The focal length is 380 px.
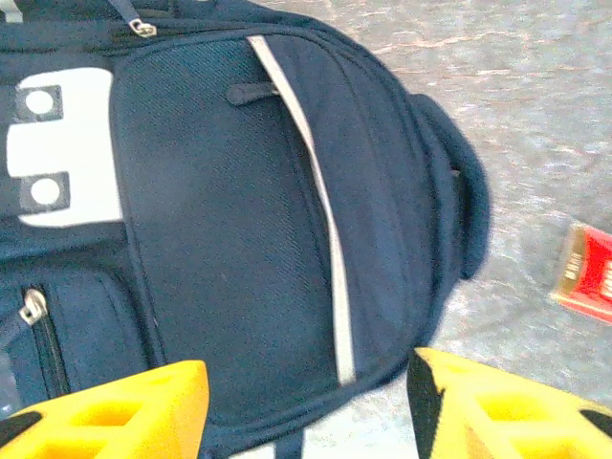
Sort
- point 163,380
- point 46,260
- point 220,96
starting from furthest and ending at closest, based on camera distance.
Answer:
point 220,96
point 46,260
point 163,380

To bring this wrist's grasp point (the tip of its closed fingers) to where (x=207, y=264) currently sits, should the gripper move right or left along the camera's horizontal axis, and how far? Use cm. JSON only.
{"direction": "left", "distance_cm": 5.8}

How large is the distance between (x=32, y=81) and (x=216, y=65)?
0.374 ft

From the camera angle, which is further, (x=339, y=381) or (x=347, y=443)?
(x=347, y=443)

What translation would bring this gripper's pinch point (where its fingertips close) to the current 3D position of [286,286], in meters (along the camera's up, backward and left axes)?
(0.000, -0.137, 0.010)

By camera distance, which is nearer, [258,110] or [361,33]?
[258,110]

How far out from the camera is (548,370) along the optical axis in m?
0.351

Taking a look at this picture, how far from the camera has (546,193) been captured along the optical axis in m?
0.364

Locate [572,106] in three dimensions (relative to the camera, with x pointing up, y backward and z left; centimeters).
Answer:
(12.4, -37.4, -27.3)

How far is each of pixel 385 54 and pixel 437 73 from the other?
54 millimetres

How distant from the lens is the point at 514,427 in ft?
0.190

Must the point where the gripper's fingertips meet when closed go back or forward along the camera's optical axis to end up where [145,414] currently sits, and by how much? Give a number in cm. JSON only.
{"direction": "back", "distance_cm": 2.9}

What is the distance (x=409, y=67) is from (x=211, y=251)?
0.266m

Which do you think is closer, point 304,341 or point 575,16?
point 304,341

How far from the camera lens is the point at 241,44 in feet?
0.820

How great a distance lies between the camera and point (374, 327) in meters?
0.237

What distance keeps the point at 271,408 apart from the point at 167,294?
9.3cm

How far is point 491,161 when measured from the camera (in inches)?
14.19

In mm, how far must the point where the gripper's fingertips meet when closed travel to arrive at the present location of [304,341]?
141

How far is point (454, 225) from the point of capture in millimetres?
264

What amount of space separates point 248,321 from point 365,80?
6.93 inches

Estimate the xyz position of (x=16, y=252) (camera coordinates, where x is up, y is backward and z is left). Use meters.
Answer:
(-0.013, -0.207, 0.158)

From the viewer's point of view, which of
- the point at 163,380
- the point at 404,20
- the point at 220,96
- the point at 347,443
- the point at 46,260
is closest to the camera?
the point at 163,380

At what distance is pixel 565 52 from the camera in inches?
14.90

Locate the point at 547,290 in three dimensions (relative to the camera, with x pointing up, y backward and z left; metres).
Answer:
(-0.057, -0.356, -0.235)

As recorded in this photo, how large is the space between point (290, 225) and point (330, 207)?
0.027 meters

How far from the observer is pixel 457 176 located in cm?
27.9
